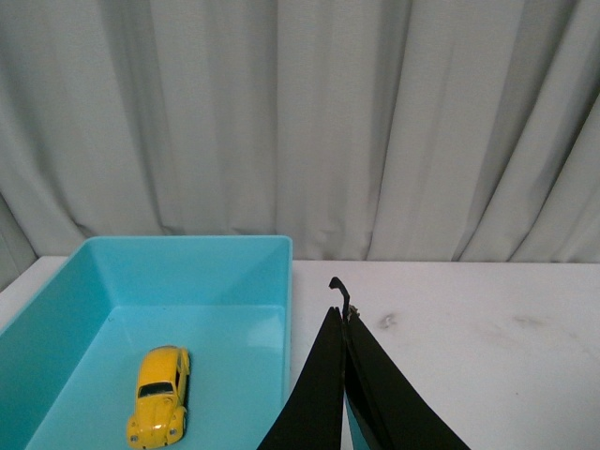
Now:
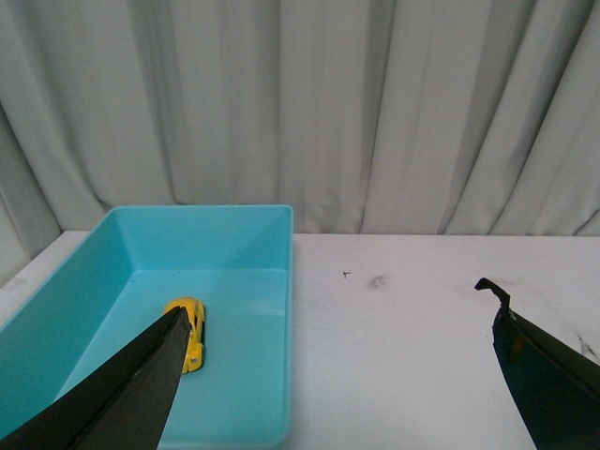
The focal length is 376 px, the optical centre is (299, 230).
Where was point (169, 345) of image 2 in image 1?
on the gripper
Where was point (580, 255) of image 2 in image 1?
out of view
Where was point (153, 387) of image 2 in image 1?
on the gripper
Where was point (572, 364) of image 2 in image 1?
on the gripper
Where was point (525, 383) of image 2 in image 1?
on the gripper
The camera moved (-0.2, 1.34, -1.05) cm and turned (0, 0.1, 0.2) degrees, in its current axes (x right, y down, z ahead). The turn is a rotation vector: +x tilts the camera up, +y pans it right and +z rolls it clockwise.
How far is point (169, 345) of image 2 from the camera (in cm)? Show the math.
Same point in image 1: it moves with the camera, so can't triangulate
Depth by eye ≈ 8.6 cm
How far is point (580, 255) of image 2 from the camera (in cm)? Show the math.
Same point in image 1: out of view, so can't triangulate
Depth by eye ≈ 58.7 cm
